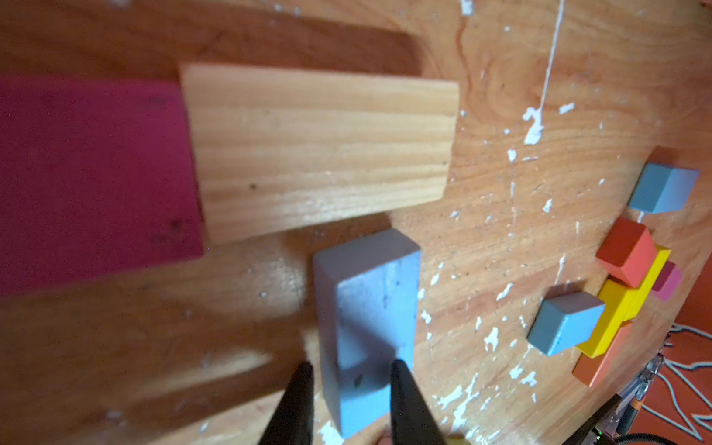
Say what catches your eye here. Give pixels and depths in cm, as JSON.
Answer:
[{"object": "blue flat rectangular wooden block", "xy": [369, 315], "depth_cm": 8.2}, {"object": "magenta wooden block", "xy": [55, 183], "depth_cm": 3.9}, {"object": "plain wooden block", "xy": [317, 150], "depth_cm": 5.7}]

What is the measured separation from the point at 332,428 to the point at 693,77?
27.3cm

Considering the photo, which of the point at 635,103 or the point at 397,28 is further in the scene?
the point at 635,103

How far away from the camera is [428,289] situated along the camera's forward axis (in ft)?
0.382

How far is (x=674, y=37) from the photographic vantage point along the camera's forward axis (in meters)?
0.146

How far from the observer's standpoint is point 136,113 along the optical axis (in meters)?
0.040

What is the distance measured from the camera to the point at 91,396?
6.6cm

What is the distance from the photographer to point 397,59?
0.241ft

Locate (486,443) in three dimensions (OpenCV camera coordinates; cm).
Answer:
(9.5, 14.9, 22.1)

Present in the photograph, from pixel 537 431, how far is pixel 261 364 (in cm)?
31.5

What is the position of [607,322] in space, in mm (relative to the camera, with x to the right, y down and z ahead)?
(189, 70, 227)

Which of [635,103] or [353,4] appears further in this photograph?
[635,103]

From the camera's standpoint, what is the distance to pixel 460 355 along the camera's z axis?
0.150 metres

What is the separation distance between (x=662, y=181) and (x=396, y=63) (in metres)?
0.207

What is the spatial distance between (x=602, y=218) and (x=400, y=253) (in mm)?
172

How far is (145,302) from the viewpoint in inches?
2.55

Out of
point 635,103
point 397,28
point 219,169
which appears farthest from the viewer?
point 635,103

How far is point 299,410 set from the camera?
7.5 centimetres
